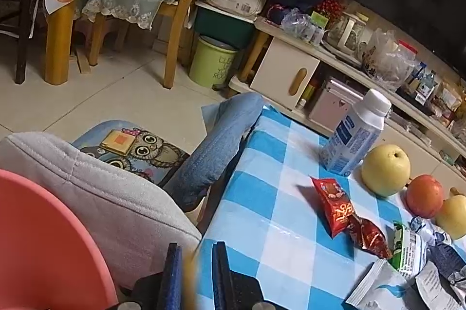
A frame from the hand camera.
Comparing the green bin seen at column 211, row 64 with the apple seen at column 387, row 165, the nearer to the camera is the apple.
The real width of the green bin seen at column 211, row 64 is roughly 19.7cm.
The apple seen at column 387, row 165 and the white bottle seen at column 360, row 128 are 8.3cm apart.
